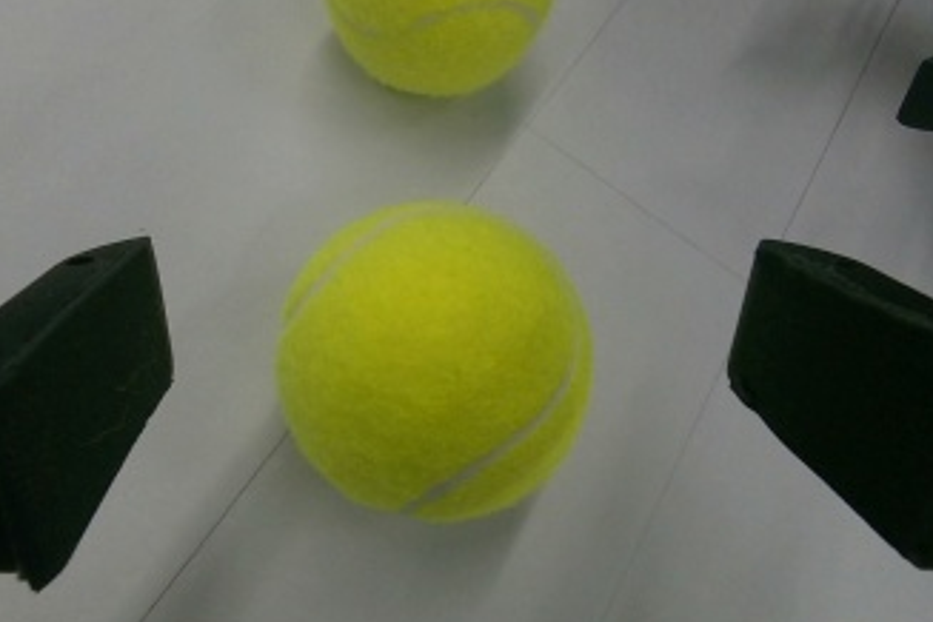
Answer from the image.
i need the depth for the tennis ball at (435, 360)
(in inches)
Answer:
about 4.1 inches
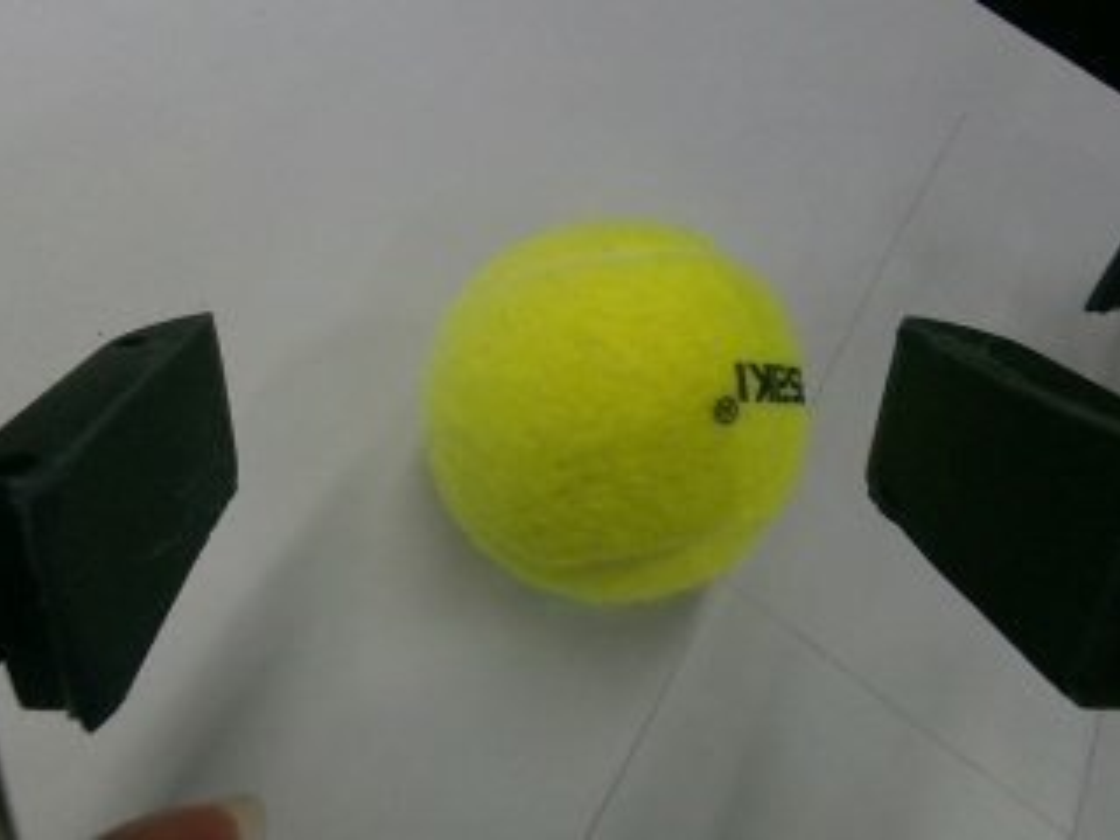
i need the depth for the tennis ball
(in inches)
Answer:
about 4.2 inches
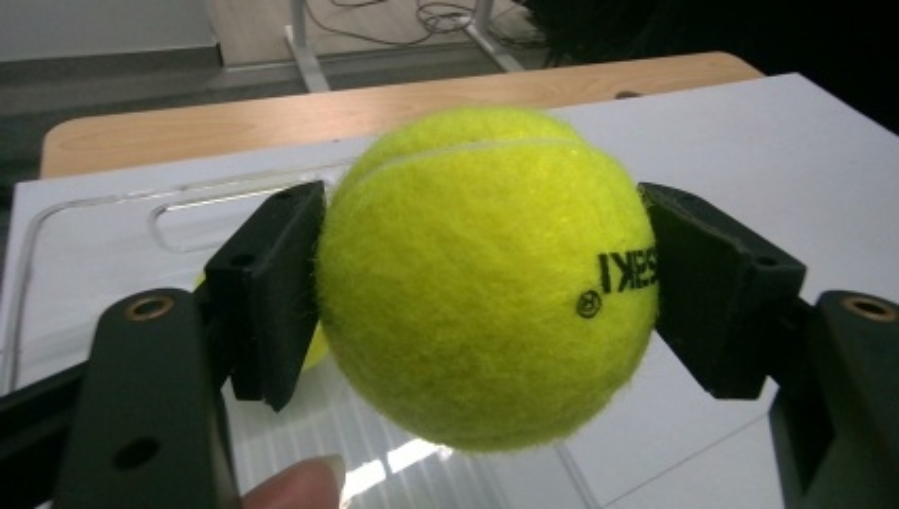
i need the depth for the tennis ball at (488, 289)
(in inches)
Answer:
about 2.9 inches
